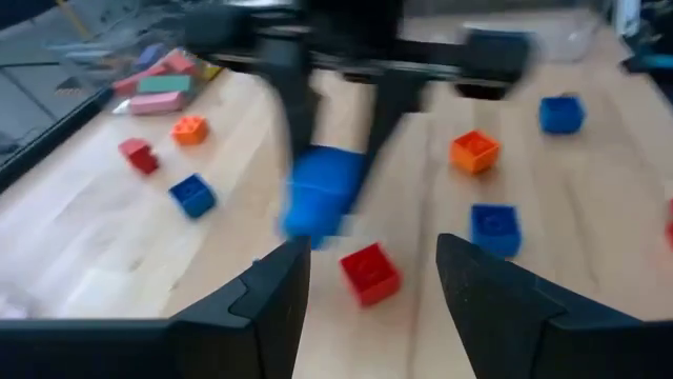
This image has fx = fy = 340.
What is the distance between the camera and the surface at (544, 92) (centimeters)? Answer in JSON.
Answer: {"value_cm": 38.1}
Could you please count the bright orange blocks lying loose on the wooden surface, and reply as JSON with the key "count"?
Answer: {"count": 2}
Please report the distance between the lens and the surface at (553, 108). Give it in centimeters. Answer in JSON.
Answer: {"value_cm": 32.3}
Along the viewing direction, how far away is the red block at (368, 275) (centimeters)? Answer in JSON.
Answer: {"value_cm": 23.4}
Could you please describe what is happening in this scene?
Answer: A dark robotic gripper is holding a blue block above a light wooden surface, and it looks blurred. Small colored blocks are scattered around on the surface, with more in a pile beside what looks like clear plastic at the upper left. The dark fingers of another gripper, the one carrying the camera, show along the bottom edge.
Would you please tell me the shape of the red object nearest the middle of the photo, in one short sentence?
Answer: It is roughly a cube.
